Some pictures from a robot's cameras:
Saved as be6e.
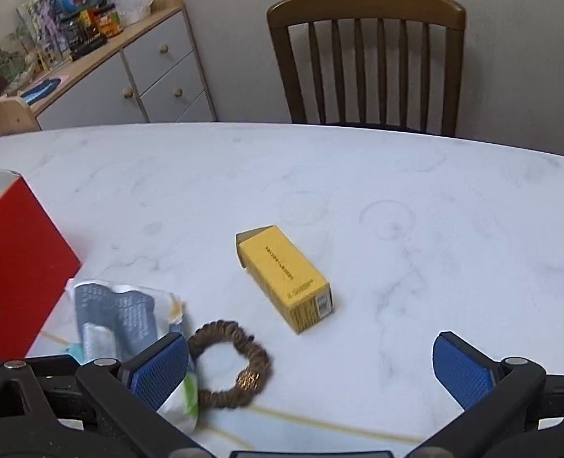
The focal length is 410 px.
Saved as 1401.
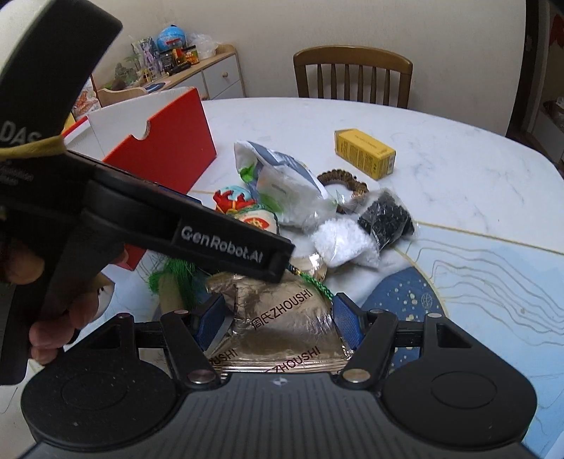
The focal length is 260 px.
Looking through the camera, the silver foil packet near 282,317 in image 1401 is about 5.0 in away.
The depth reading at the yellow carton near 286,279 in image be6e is 10.1 in.
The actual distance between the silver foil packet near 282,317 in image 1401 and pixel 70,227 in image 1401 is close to 4.1 in.
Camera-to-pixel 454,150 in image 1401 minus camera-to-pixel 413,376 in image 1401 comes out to 10.3 in.
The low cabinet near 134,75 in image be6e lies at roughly 35.2 in from the camera.
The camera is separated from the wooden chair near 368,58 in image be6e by 36.4 in.
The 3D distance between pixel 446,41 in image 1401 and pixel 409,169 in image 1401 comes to 35.9 in.
